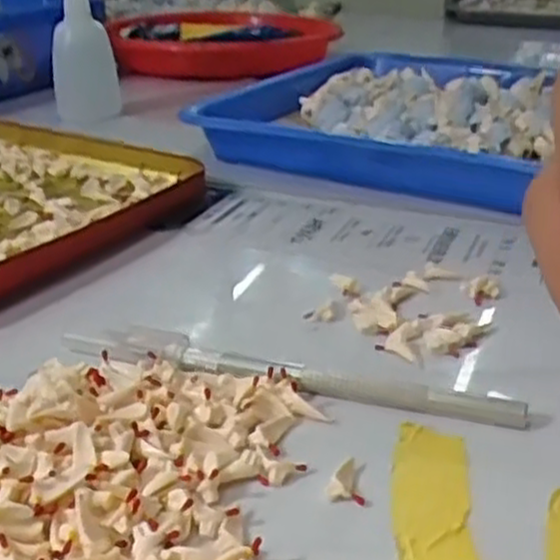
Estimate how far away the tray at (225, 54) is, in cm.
75.6
